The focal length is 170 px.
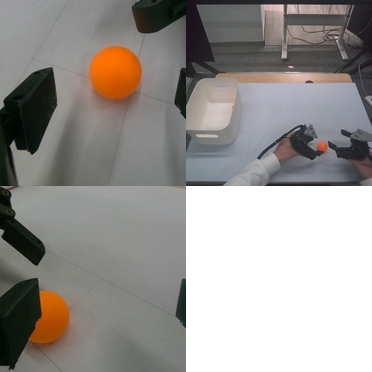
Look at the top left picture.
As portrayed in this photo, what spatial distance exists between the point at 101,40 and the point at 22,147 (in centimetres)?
12.7

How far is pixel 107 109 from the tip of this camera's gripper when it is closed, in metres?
0.04

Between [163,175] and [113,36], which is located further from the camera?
[113,36]

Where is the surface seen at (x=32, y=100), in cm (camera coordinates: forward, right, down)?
(7.6, -2.6, 0.3)

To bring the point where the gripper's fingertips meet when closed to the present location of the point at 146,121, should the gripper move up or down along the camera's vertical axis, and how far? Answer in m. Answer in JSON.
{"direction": "down", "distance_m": 0.028}

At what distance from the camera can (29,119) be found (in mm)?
74

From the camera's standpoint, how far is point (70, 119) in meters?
0.13

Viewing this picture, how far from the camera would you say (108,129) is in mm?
131

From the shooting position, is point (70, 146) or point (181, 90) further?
point (70, 146)

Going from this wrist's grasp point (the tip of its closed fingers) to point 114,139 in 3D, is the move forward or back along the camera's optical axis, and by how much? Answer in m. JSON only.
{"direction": "forward", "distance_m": 0.021}

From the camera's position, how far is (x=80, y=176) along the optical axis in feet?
0.38

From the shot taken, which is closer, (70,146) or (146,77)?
(70,146)

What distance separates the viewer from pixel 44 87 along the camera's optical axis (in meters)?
0.09

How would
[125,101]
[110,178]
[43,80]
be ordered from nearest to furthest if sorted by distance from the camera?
[43,80] < [110,178] < [125,101]

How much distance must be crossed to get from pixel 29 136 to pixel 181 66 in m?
0.15

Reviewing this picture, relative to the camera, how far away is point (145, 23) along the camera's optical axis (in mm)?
98

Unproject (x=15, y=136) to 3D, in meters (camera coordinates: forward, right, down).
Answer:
(0.076, -0.034, 0.019)

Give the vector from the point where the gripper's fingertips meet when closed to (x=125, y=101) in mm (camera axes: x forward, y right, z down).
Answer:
(35, 16, 12)

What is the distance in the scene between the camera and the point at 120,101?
5.60 inches

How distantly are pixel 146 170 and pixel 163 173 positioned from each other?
0.045ft

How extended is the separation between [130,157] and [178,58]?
0.370 feet

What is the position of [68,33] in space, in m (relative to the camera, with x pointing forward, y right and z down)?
(0.172, -0.024, -0.060)

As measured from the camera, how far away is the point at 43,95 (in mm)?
87

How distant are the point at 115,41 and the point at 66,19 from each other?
0.190 ft

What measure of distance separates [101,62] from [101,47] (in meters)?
0.06

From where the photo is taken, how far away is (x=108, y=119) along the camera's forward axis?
0.443 feet

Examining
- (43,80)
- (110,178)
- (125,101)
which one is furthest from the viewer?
(125,101)
